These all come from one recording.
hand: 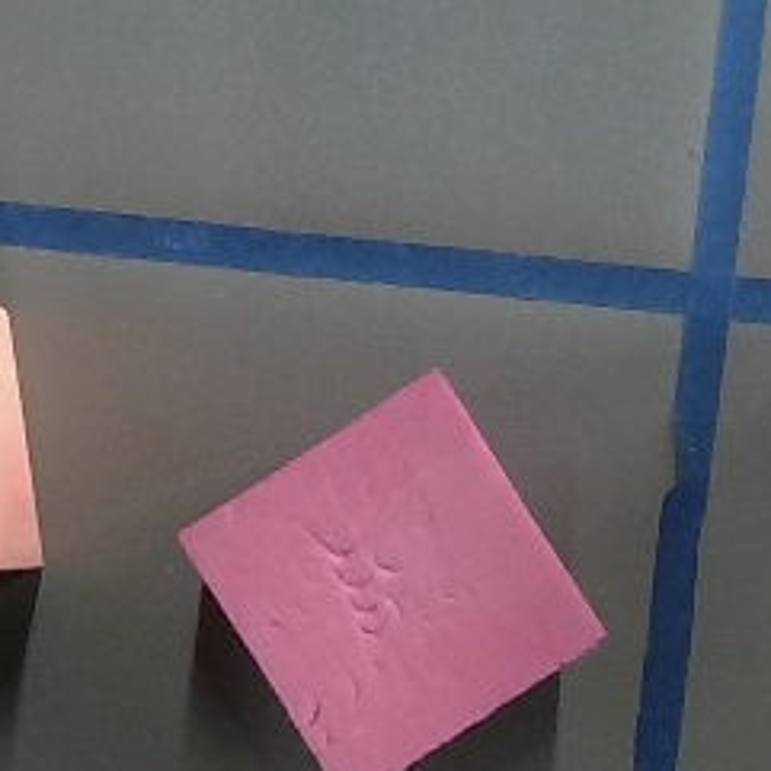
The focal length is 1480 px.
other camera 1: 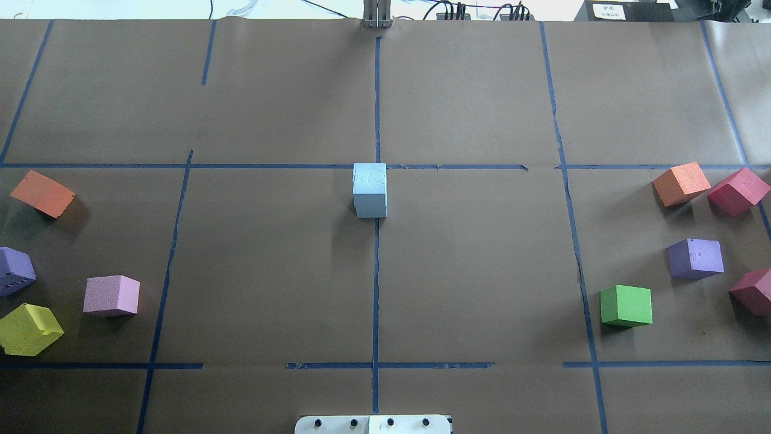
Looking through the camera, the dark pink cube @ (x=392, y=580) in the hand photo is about 283 millimeters away.
